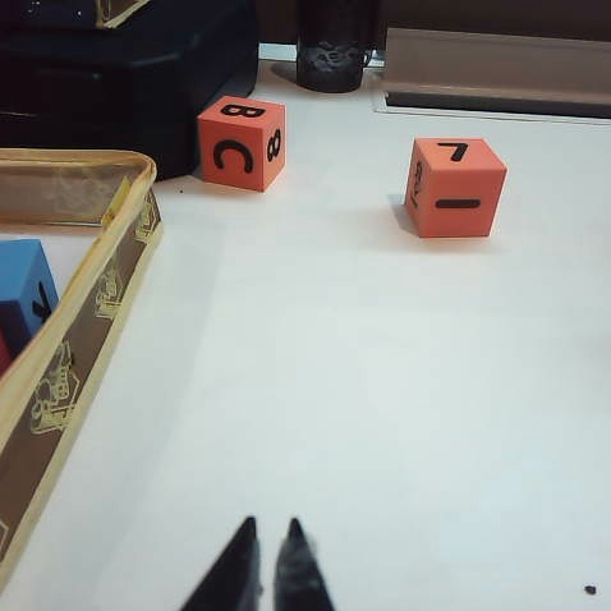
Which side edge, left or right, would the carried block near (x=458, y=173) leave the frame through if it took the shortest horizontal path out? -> right
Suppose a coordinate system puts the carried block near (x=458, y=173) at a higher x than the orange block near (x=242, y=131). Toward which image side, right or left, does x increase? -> right
